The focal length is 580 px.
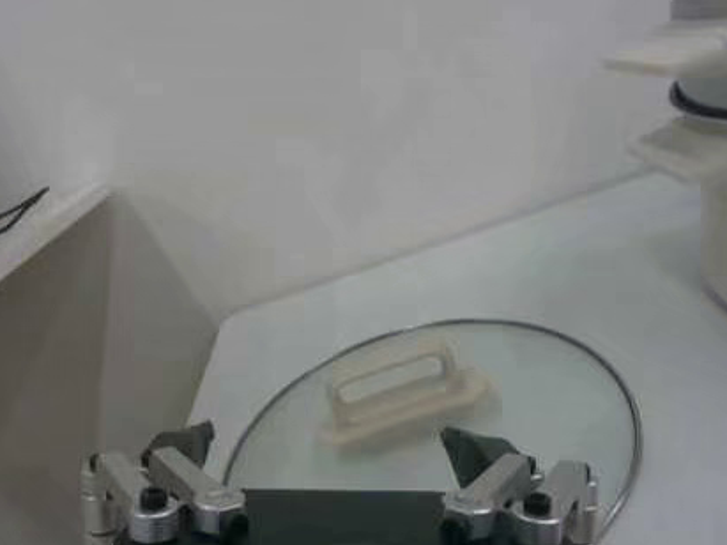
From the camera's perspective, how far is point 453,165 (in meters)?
0.65

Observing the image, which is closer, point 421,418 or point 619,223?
point 421,418

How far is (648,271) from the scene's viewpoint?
496mm

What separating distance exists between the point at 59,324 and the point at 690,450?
67.5cm

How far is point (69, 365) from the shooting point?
0.72m

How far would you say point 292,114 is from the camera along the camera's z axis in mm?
622

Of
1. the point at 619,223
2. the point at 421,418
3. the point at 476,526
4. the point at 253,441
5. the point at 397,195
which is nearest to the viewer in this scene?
the point at 476,526

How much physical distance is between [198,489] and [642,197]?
579mm

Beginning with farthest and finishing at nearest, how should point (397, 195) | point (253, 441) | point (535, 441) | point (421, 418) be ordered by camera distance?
point (397, 195)
point (253, 441)
point (421, 418)
point (535, 441)

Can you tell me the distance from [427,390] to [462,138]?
1.123 ft

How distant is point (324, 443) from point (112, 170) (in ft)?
1.34

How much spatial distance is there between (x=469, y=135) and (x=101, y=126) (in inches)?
15.69

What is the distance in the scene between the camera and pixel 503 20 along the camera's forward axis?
0.60 meters

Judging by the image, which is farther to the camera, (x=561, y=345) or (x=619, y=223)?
(x=619, y=223)

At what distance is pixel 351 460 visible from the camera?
1.311ft

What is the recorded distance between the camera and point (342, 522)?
150mm

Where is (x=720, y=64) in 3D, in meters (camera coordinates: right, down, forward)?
(0.175, -0.102, 0.307)

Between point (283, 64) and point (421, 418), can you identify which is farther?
point (283, 64)

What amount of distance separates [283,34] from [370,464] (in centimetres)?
42.9

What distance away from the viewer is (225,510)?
141 millimetres

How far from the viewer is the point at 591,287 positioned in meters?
0.50

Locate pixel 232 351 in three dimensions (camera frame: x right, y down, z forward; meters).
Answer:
(-0.141, 0.084, 0.609)

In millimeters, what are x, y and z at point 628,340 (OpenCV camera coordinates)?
(185, 48, 427)
